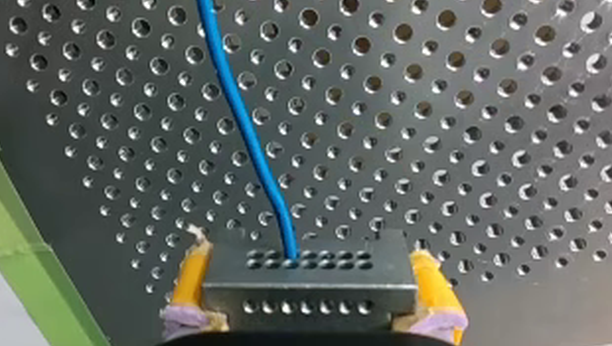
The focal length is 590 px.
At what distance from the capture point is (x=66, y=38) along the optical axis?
0.30 meters

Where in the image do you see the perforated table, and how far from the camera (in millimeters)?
(514, 125), 298 millimeters

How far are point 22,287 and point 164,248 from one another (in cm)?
10.6

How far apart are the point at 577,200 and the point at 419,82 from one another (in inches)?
4.19

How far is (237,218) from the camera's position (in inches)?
13.37

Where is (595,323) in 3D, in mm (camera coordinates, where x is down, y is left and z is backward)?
(88, -169, -349)

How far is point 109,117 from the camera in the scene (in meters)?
0.32

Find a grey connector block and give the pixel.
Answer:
[306, 299]

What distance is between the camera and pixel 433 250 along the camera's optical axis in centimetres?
33.6

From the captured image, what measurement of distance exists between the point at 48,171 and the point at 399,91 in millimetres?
201

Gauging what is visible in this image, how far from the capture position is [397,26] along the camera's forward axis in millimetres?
281

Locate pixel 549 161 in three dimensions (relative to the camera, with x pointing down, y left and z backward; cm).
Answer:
(-0.6, -12.3, -30.3)

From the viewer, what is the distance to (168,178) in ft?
1.09

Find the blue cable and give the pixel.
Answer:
(241, 113)

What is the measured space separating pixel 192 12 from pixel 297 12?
50mm

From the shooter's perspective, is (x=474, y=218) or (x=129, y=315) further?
(x=129, y=315)

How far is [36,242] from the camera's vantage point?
0.36 meters

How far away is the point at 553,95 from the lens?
0.29 metres

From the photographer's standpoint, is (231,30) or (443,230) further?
(443,230)

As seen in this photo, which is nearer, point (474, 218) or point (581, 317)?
point (474, 218)
